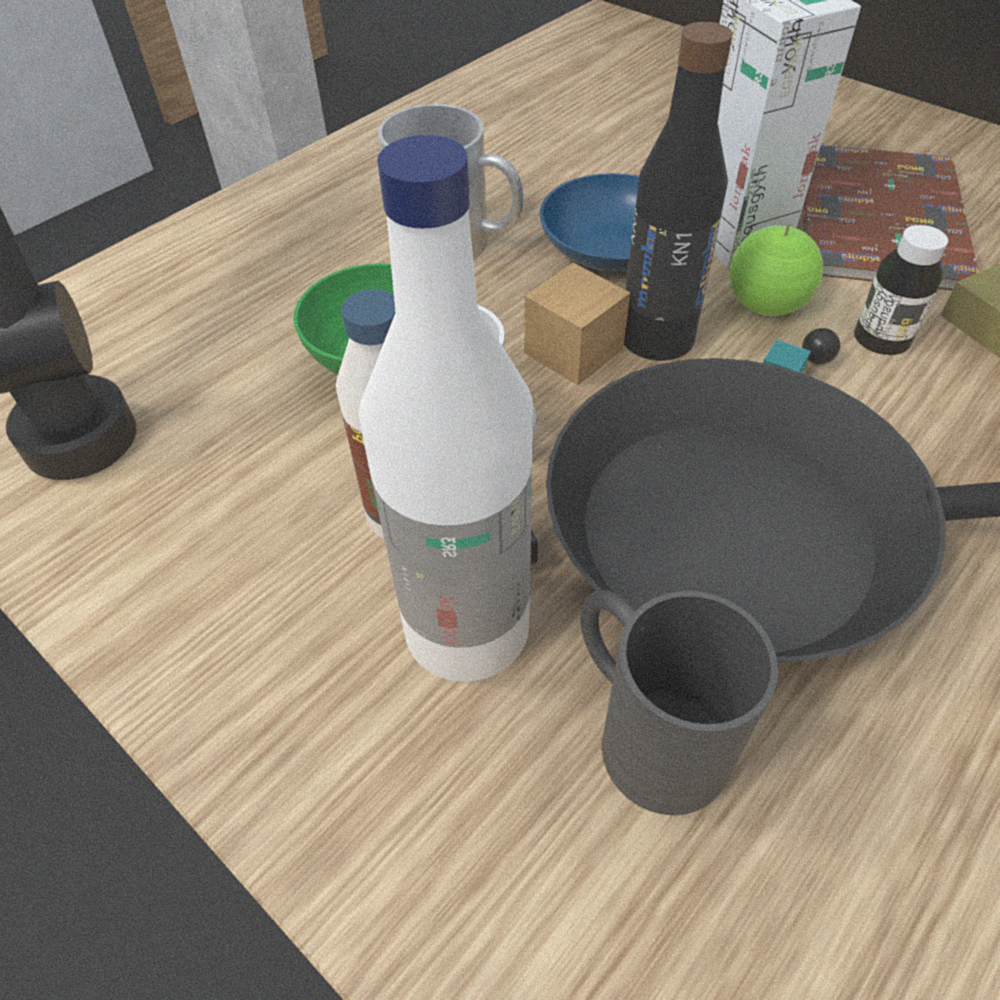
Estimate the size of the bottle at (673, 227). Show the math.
Actual size ≈ 23.3 cm
Opposite edges: (647, 358), (714, 23)
Size in the image = √((714 - 647)² + (358 - 23)²) = 342 px
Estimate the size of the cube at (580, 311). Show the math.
Actual size ≈ 7.8 cm
Opposite edges: (546, 366), (601, 278)
Size in the image = √((601 - 546)² + (366 - 278)²) = 104 px
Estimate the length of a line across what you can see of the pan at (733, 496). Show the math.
Actual size ≈ 23.9 cm
Opposite edges: (559, 433), (939, 571)
Size in the image = √((939 - 559)² + (571 - 433)²) = 404 px
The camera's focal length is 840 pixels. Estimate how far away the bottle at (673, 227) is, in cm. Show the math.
Distance = focal length · actual size / size in the image = 840 · 23.3 / 342 = 57.2 cm
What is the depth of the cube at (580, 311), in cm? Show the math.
Distance = focal length · actual size / size in the image = 840 · 7.8 / 104 = 63.0 cm
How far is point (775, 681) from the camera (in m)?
0.368
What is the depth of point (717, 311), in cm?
69.5
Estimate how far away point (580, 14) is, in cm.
107.7
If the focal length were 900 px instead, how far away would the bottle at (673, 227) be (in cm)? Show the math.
Distance = focal length · actual size / size in the image = 900 · 23.3 / 342 = 61.3 cm
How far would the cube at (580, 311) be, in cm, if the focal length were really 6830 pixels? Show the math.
Distance = focal length · actual size / size in the image = 6830 · 7.8 / 104 = 512.2 cm
